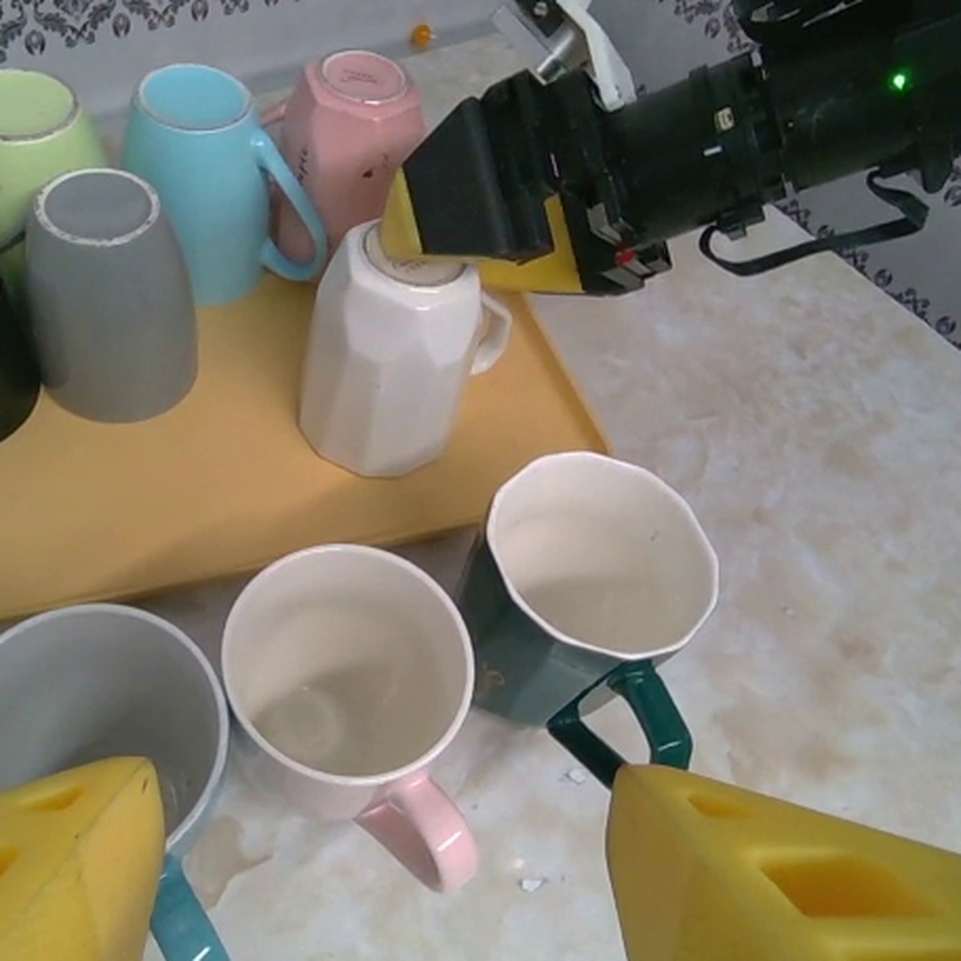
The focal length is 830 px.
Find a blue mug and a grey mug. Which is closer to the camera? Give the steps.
Blue mug: pixel (205, 178), depth: about 40.7 cm
Grey mug: pixel (110, 293), depth: about 35.9 cm
Comparison: 35.9 < 40.7
Closer to the camera: grey mug
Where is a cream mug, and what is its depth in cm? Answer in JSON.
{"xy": [346, 673], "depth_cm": 33.1}
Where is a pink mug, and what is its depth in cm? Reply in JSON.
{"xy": [352, 125], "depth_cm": 41.6}
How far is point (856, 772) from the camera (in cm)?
38.0
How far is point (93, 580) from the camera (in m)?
0.37
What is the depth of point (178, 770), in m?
0.31
